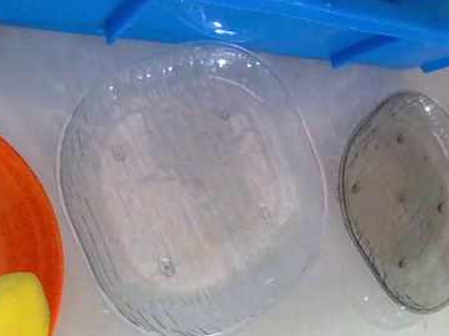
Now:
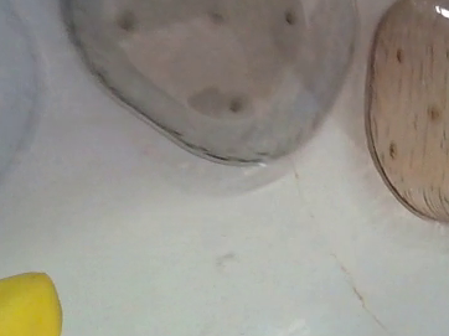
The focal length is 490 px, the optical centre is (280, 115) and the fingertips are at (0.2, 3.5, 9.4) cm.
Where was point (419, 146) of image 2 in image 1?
out of view
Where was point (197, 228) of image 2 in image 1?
out of view
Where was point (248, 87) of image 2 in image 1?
[410, 251]
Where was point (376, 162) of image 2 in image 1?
out of view
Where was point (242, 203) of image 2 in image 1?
out of view
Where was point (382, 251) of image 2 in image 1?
out of view
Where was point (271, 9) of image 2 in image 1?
[430, 199]
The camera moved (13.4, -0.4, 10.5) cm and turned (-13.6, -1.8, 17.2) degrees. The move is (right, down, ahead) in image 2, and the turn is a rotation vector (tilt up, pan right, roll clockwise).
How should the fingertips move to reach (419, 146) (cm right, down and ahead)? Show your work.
In image 1: out of view, so can't triangulate
Depth: about 30.6 cm
Right of the camera = (x - centre x) * depth / focal length = (419 - 280) * 30.6 / 490 = 8.7 cm
Down from the camera = (y - centre y) * depth / focal length = (146 - 115) * 30.6 / 490 = 1.9 cm
From the fingertips = (right, down, depth) - fingertips = (8.7, 1.9, 30.6) - (0.2, 3.5, 9.4) = (8.5, -1.6, 21.2) cm
Would the fingertips close on that exact spot? no
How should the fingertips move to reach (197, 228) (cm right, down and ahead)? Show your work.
In image 1: out of view, so can't triangulate
Depth: about 22.9 cm
Right of the camera = (x - centre x) * depth / focal length = (197 - 280) * 22.9 / 490 = -3.9 cm
Down from the camera = (y - centre y) * depth / focal length = (228 - 115) * 22.9 / 490 = 5.3 cm
From the fingertips = (right, down, depth) - fingertips = (-3.9, 5.3, 22.9) - (0.2, 3.5, 9.4) = (-4.1, 1.8, 13.5) cm
Would the fingertips close on that exact spot? no
